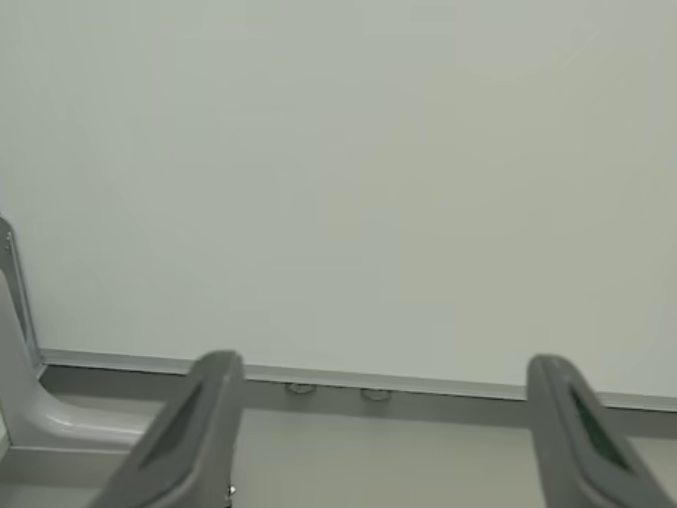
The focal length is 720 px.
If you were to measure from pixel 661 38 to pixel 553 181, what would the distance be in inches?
5.76

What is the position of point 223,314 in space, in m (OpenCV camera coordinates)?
(-0.117, 0.064, 0.748)

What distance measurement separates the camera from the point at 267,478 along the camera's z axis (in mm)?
743

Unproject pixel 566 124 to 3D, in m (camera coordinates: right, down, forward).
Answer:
(0.205, -0.115, 0.646)

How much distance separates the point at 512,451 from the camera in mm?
803

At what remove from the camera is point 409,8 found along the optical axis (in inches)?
23.75

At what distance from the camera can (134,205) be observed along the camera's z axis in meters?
0.692

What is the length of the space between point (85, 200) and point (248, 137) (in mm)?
170

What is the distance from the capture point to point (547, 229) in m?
0.693

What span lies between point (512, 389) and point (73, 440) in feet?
1.516

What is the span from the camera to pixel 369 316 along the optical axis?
0.745 meters

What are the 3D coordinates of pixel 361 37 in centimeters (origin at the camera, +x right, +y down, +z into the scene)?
(2.1, -17.9, 61.6)

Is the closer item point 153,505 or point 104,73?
point 153,505

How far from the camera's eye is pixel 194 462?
8.4cm

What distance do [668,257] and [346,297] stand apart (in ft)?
1.067

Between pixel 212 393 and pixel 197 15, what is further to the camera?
pixel 197 15

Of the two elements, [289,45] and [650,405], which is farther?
[650,405]

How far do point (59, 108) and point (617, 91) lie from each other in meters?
0.488

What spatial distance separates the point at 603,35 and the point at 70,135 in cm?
46.9

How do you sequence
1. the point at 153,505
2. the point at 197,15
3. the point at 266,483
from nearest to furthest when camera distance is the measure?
1. the point at 153,505
2. the point at 197,15
3. the point at 266,483

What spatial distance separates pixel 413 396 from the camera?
0.878 metres

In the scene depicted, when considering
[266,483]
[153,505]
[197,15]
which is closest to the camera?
[153,505]

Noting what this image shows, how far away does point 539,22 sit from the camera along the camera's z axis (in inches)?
23.86
